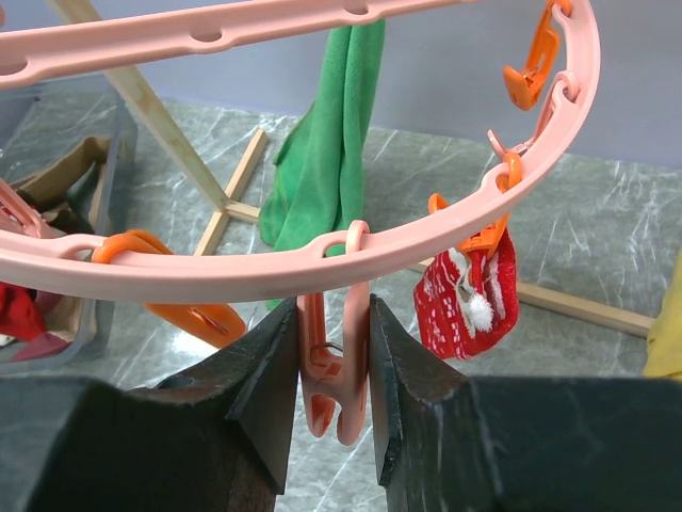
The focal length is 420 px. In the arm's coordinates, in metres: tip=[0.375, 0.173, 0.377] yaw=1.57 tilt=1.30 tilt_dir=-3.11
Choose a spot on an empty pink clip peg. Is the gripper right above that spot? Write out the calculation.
Empty pink clip peg: pixel (339, 373)
Where the gripper would land: (334, 305)
Gap right in the image ≈ 0.003 m
Gap up in the image ≈ -0.024 m
Image right, in the arm's axes = (cos(yaw), sin(yaw)) = (cos(1.57), sin(1.57)) = (0.001, 1.000)
Image up, in the arm's axes = (-sin(yaw), cos(yaw)) = (-1.000, 0.001)
Move = gap right * image right + gap up * image up = 0.003 * (0.001, 1.000) + (-0.024) * (-1.000, 0.001) = (0.024, 0.003) m
Target = tip + move = (0.375, 0.173) + (0.024, 0.003) = (0.399, 0.176) m
Length of the move = sqrt(0.024^2 + 0.003^2) = 0.024 m
Lined up (within 0.02 m)? 0.024 >= 0.02, so no
